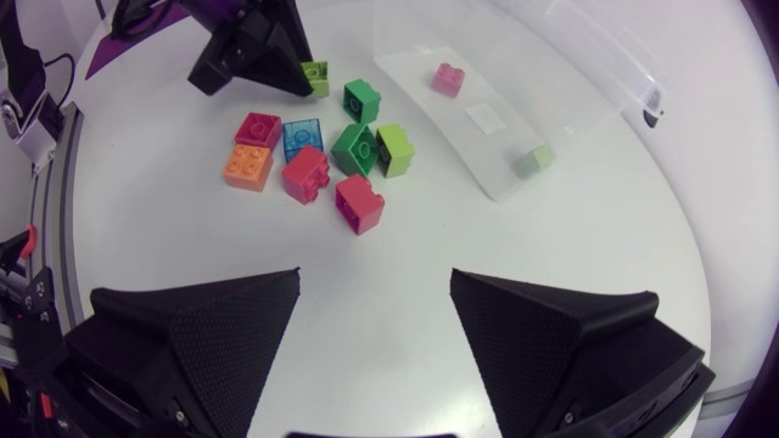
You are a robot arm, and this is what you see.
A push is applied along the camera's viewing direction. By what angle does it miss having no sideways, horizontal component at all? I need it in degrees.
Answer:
25°.
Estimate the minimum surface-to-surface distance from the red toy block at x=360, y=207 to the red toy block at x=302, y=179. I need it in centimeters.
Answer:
1.5 cm.
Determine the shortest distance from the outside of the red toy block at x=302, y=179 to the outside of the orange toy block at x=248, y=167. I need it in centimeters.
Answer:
2.0 cm.
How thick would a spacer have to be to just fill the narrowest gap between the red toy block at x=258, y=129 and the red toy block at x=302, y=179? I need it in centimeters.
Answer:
3.4 cm.
